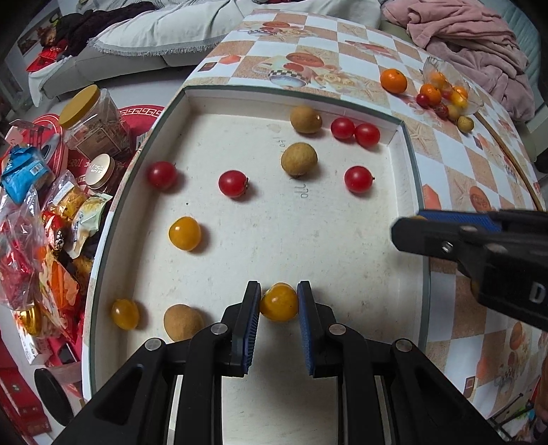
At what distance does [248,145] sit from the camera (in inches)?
6.92

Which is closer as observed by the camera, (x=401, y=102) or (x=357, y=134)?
(x=357, y=134)

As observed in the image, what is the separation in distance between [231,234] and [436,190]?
0.663 ft

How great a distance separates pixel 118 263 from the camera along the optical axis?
0.121 meters

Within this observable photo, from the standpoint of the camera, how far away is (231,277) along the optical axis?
137 millimetres

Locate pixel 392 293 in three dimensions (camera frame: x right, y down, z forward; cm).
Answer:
(8.8, 5.2, 13.8)

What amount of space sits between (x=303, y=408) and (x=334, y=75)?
34.8cm

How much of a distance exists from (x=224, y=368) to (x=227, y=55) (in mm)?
348

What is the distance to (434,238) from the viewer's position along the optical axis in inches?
3.12

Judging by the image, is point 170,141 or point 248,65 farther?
point 248,65

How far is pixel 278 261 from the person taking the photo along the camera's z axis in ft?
0.466

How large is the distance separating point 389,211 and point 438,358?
0.143 metres

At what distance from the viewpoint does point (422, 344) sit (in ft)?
0.316

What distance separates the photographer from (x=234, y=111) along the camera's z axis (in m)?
0.185

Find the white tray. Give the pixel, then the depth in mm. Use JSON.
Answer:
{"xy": [404, 167], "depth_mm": 158}

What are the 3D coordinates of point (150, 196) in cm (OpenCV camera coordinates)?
(-9.7, -2.2, 15.2)

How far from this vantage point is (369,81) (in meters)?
0.233

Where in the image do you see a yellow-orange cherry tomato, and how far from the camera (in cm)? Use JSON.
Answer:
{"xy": [279, 302], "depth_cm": 10.7}
